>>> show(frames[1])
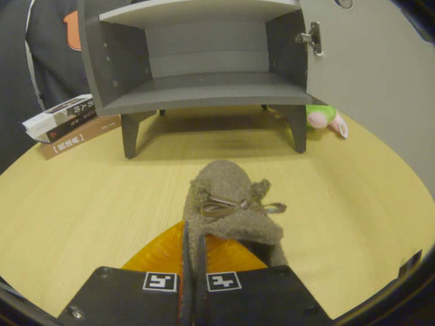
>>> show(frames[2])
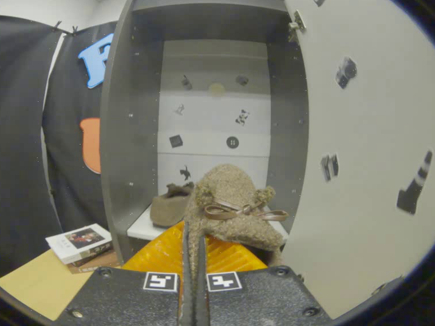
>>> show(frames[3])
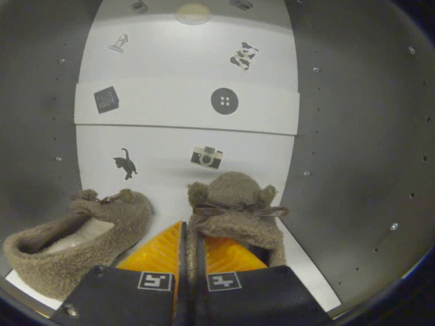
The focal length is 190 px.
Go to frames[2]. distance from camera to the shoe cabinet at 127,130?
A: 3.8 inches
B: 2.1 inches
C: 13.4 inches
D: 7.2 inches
C
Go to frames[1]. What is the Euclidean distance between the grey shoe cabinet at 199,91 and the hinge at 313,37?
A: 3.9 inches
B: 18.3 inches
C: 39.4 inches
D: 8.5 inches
D
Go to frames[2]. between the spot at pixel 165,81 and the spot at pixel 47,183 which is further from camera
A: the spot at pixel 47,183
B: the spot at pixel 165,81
A
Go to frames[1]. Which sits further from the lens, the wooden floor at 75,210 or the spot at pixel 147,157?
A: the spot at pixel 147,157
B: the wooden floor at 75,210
A
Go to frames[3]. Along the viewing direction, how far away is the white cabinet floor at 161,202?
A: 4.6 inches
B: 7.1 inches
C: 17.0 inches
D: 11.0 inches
D
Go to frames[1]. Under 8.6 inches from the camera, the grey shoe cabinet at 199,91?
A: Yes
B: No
B
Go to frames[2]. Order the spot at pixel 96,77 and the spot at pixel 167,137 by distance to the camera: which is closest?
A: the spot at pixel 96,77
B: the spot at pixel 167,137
B
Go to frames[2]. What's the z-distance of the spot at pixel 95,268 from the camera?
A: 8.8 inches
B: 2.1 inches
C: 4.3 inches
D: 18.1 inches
D
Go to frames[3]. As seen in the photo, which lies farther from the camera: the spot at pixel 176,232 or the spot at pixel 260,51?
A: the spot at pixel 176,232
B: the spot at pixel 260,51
B
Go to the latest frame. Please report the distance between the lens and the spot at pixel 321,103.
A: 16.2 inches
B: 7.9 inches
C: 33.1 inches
B
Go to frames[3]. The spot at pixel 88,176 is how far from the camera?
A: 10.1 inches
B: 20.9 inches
A
